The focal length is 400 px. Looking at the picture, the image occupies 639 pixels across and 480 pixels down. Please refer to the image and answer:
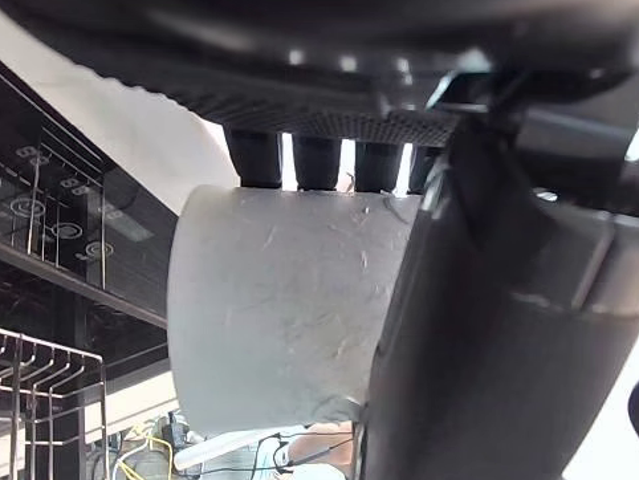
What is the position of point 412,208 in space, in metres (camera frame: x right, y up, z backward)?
(0.026, 0.009, -0.108)

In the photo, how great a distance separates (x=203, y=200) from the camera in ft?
0.362

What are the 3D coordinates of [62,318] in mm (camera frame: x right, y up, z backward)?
(-245, -76, -432)

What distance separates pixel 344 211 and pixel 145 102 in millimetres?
97

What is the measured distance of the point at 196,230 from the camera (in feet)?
0.349

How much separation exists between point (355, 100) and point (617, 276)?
0.044 meters

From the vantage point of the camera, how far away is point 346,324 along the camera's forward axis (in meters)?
0.104

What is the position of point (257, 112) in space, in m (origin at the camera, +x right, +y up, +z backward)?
(-0.011, 0.023, -0.074)

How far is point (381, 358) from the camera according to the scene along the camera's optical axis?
0.272 feet

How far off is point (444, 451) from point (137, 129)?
0.160 m

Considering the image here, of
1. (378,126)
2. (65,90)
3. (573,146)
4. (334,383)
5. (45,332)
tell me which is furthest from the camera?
(45,332)

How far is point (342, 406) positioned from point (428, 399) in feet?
0.127

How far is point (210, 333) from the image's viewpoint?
4.01 inches

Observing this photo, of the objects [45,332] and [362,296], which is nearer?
[362,296]

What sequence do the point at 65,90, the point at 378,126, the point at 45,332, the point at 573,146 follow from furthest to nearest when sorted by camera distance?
the point at 45,332 > the point at 65,90 > the point at 378,126 > the point at 573,146

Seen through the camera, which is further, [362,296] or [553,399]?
[362,296]

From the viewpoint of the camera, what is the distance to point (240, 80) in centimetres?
5.7

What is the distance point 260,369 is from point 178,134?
117 millimetres

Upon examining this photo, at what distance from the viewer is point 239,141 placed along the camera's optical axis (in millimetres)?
107

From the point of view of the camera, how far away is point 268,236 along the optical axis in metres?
0.109

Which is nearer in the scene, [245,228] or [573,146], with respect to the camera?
[573,146]

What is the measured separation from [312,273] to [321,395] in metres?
0.031

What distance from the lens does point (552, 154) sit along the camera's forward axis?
0.171ft
